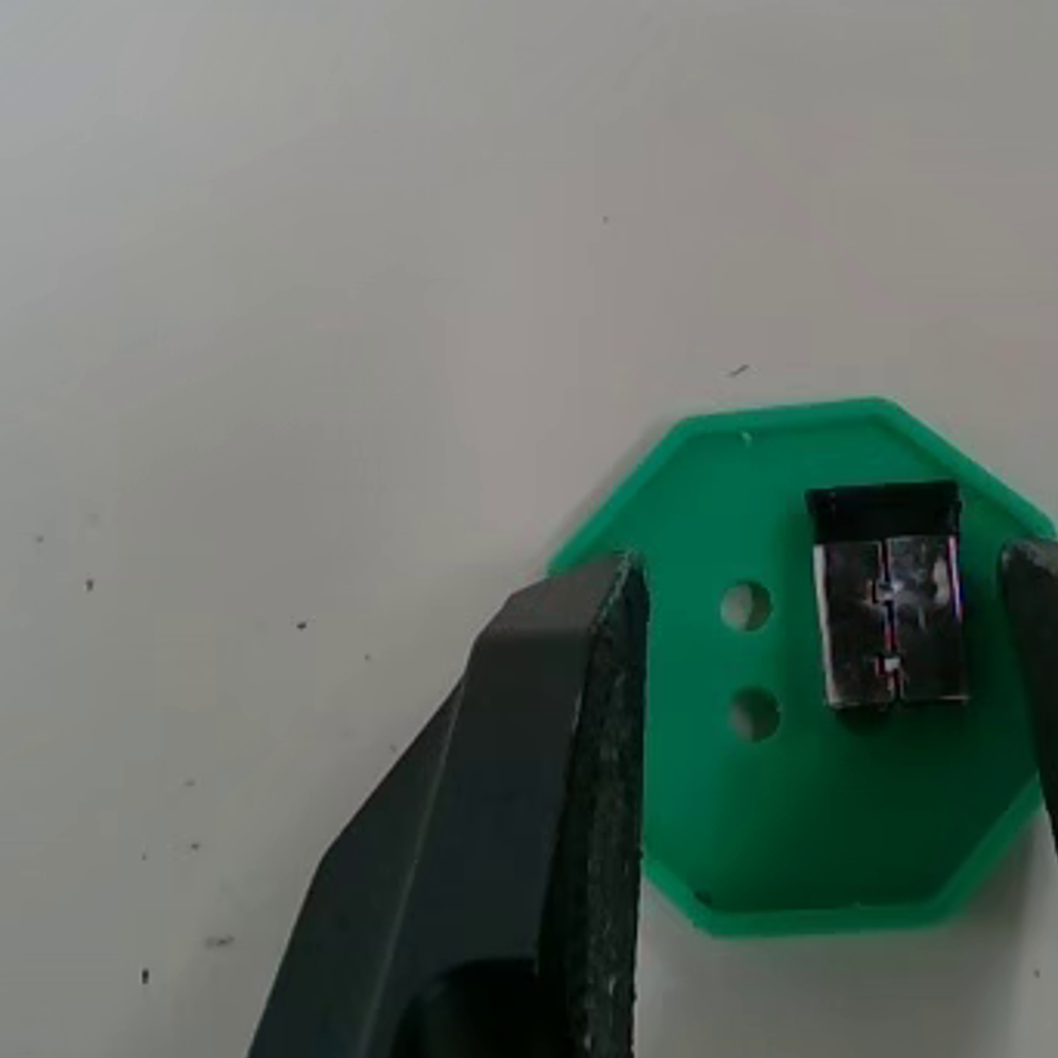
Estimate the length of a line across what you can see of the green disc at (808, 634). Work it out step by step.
Real size: about 4.7 cm
Endpoints: (787, 408), (837, 931)
Size in the image = sqrt((837 - 787)^2 + (931 - 408)^2) = 525 px
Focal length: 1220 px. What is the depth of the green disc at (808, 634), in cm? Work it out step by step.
Distance from the camera = focal length * real size / size in the image = 1220 * 4.7 / 525 = 10.9 cm
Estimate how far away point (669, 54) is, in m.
0.14
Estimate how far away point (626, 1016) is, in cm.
8.0
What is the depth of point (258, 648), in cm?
12.5
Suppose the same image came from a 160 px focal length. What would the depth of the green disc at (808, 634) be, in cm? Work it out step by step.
Distance from the camera = focal length * real size / size in the image = 160 * 4.7 / 525 = 1.4 cm
